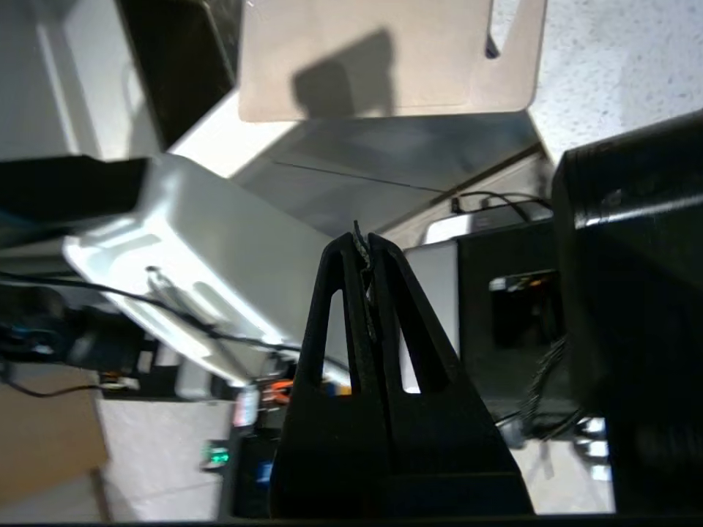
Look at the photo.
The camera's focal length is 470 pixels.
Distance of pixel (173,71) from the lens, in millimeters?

830 millimeters.

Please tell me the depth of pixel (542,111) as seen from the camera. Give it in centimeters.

43.0 centimeters.

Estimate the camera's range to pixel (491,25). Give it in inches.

17.5 inches.

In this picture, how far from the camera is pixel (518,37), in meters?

0.435 meters.

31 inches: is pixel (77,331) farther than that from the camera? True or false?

False.

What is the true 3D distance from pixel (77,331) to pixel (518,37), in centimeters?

60.9 centimeters.

